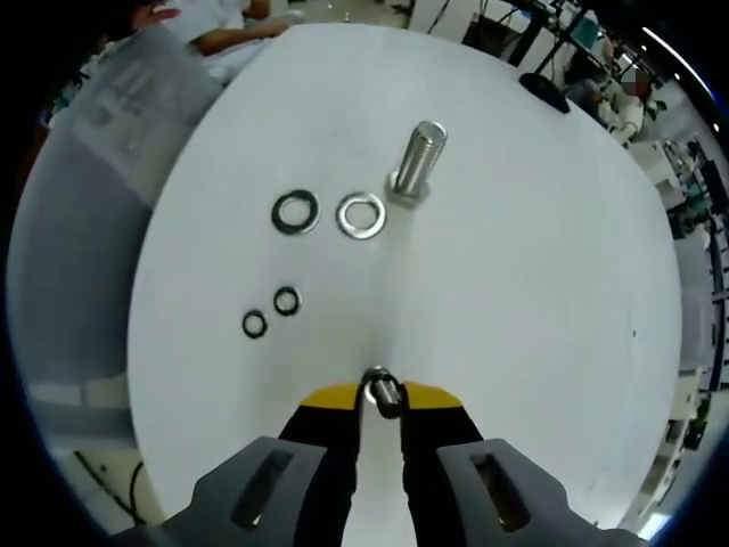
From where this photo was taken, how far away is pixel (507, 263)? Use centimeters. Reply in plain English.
Seen from the camera, pixel (507, 263) lies at a depth of 16.7 cm.
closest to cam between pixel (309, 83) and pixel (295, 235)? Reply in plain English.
Of the two, pixel (309, 83) and pixel (295, 235), the one nearest the camera is pixel (295, 235).
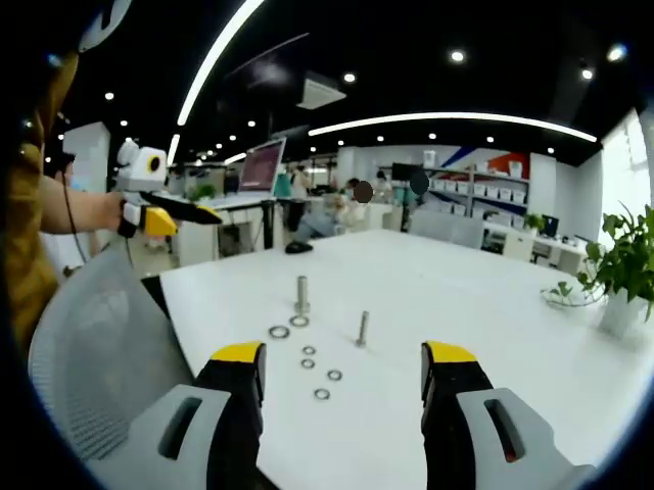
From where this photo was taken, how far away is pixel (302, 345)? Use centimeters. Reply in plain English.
Seen from the camera, pixel (302, 345) lies at a depth of 29.2 cm.
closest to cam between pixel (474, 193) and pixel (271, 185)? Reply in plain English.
Of the two, pixel (474, 193) and pixel (271, 185), the one nearest the camera is pixel (271, 185).
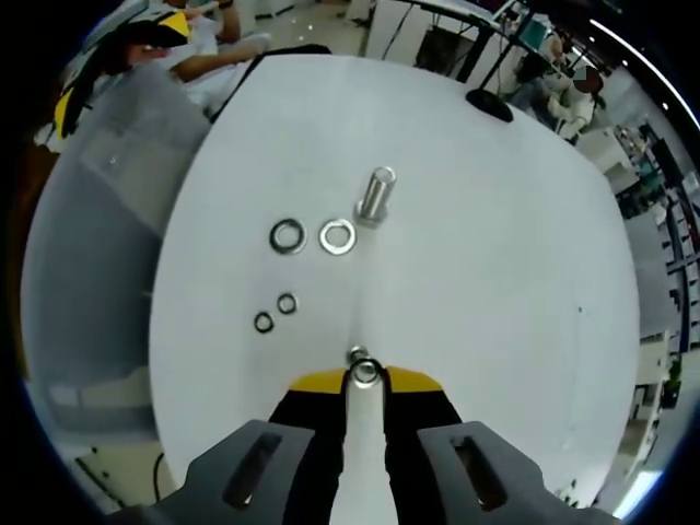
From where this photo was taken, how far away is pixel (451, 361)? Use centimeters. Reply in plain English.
Seen from the camera, pixel (451, 361) lies at a depth of 19.8 cm.
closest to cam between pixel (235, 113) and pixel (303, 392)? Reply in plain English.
Of the two, pixel (235, 113) and pixel (303, 392), the one nearest the camera is pixel (303, 392).
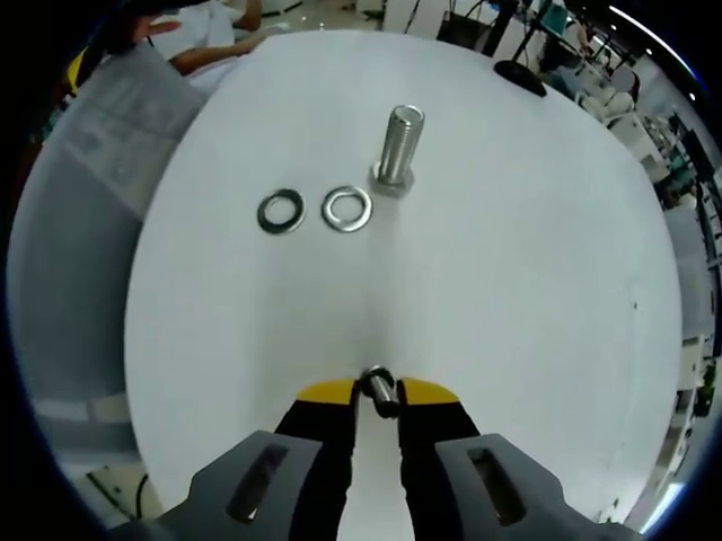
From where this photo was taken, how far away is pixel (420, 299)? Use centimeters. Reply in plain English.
Seen from the camera, pixel (420, 299) lies at a depth of 14.7 cm.
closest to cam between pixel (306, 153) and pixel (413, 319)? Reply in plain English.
Of the two, pixel (306, 153) and pixel (413, 319), the one nearest the camera is pixel (413, 319).
